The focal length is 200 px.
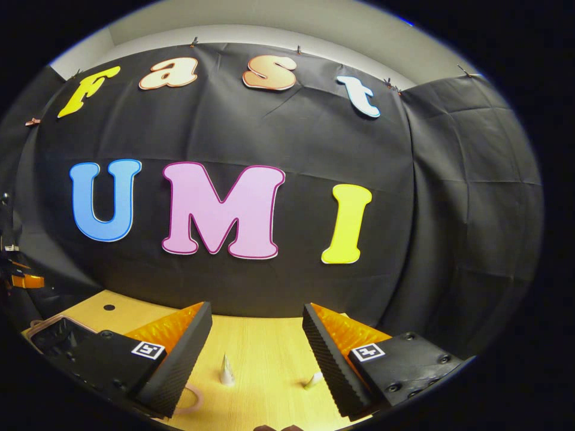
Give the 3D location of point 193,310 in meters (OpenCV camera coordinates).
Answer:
(-0.065, 0.079, 0.111)

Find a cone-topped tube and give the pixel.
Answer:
(227,370)

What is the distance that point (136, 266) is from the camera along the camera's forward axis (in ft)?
1.587

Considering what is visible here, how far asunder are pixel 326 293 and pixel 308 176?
0.484 m

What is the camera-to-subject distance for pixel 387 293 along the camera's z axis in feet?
2.496

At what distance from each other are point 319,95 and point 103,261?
1.098 m

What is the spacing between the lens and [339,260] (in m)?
0.657

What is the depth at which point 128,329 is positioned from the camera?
364 millimetres

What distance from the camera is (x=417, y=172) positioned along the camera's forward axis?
0.746 meters

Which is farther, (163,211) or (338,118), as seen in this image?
(338,118)

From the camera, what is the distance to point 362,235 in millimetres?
678

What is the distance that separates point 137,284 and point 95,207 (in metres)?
0.364

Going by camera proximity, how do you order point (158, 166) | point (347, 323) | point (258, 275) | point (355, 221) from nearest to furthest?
1. point (347, 323)
2. point (158, 166)
3. point (258, 275)
4. point (355, 221)

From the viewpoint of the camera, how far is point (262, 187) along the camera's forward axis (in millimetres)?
553

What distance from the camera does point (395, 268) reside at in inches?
29.61

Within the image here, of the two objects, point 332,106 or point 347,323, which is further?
point 332,106

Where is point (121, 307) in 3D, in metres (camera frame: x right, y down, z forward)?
(-0.648, 0.428, 0.461)

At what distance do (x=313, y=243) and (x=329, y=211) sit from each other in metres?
0.131
